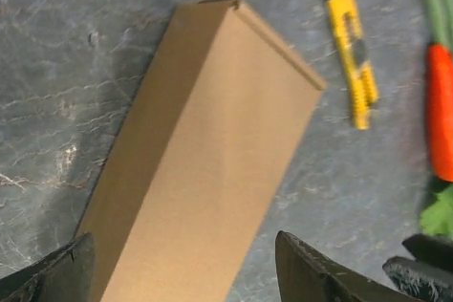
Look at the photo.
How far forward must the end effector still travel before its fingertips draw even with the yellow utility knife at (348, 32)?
0.20 m forward.

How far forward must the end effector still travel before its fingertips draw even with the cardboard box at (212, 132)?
0.07 m forward.

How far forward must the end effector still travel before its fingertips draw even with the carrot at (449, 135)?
0.23 m forward.

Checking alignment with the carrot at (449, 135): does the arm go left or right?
The answer is right.

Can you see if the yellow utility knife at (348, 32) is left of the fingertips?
No

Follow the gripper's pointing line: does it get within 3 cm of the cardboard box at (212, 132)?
Yes

